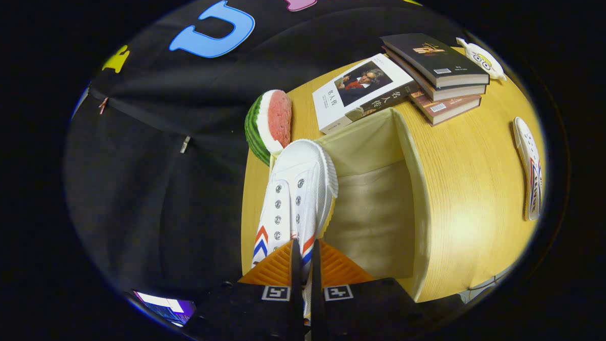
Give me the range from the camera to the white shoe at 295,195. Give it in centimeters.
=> 16.0 cm.
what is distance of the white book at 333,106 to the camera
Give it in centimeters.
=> The depth is 39.4 cm.
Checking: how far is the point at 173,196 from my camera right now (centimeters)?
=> Depth: 65.4 cm.
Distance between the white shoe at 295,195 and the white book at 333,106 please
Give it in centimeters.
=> About 33.0 cm apart.
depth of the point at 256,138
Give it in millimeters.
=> Around 450 mm.
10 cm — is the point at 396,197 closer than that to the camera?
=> No.
